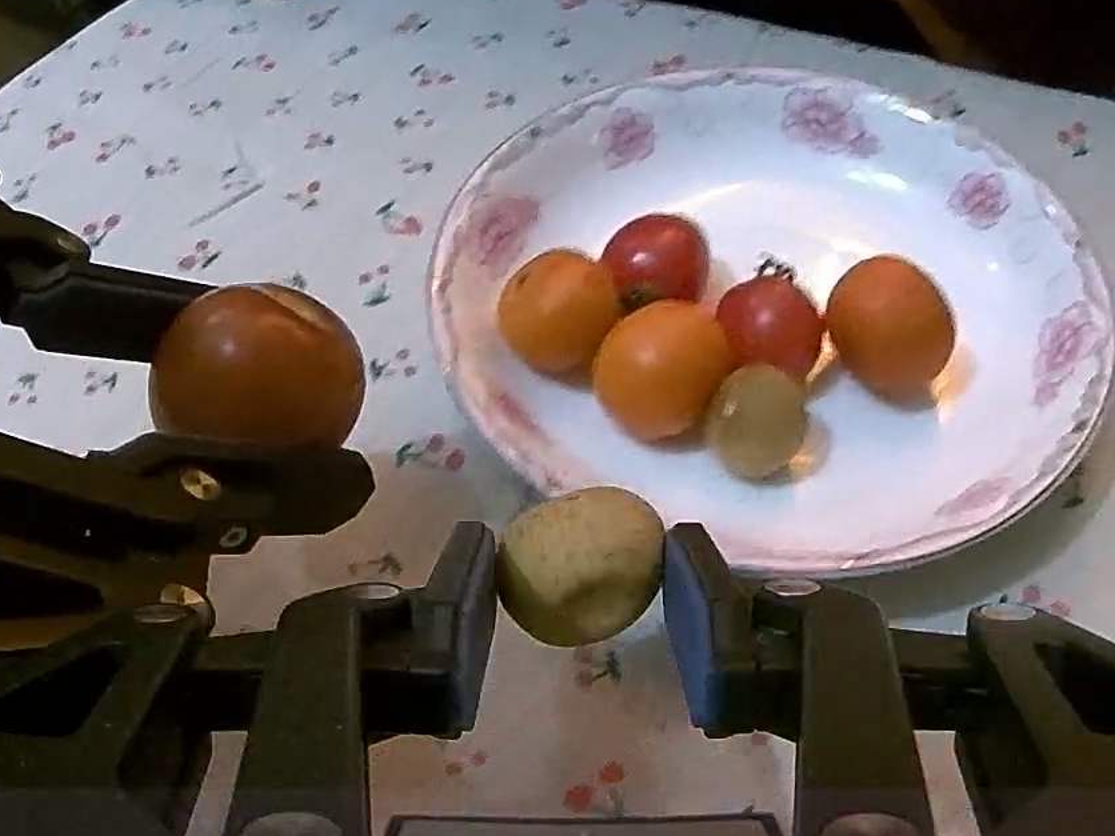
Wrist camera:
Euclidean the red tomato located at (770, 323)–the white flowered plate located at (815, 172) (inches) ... 3.4
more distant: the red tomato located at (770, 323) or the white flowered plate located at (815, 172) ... white flowered plate
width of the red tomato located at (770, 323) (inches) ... 0.9
